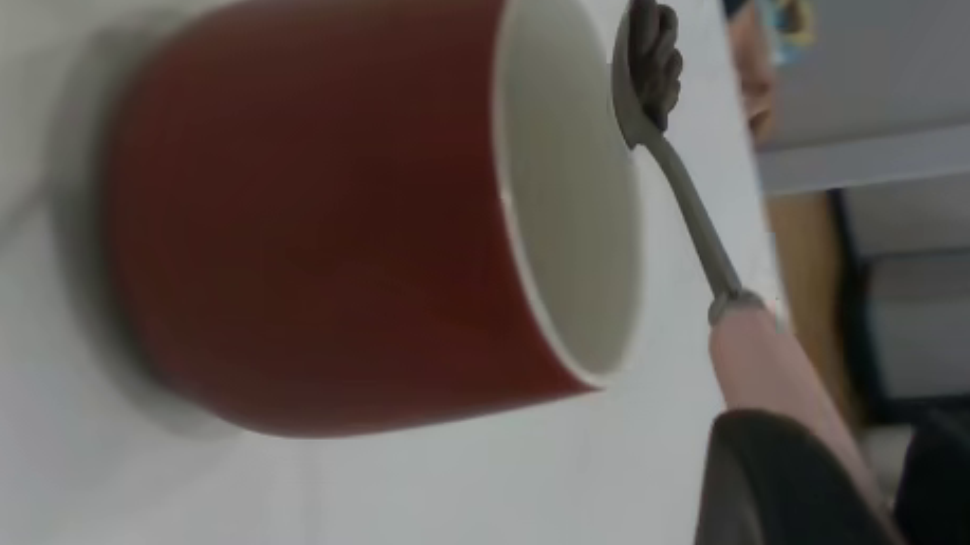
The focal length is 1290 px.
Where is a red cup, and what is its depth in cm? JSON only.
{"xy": [370, 193], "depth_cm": 21.8}
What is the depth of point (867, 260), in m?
2.56
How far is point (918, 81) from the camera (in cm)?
134.2
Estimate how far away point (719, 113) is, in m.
0.70
